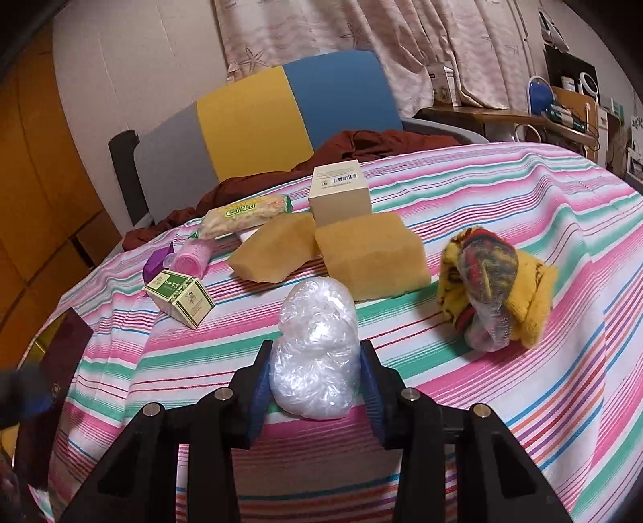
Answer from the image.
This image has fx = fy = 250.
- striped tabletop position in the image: (522,322)
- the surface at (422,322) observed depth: 0.132 m.
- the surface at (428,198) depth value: 0.242 m.
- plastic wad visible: Y.
